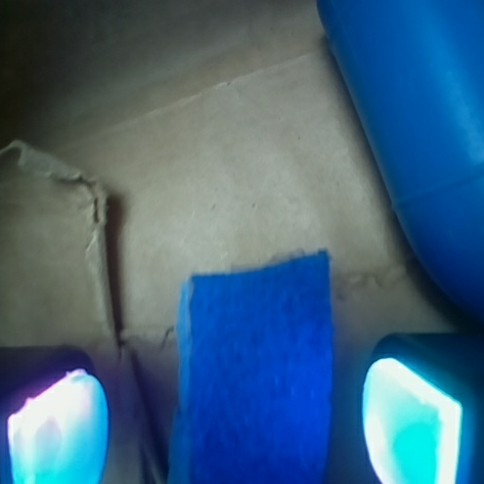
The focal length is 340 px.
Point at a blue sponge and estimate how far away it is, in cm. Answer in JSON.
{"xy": [253, 374], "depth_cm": 6.1}
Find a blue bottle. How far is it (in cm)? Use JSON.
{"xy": [465, 152], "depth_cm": 5.6}
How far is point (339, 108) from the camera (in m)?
0.09
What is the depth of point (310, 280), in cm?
6.6
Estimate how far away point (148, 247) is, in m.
0.09
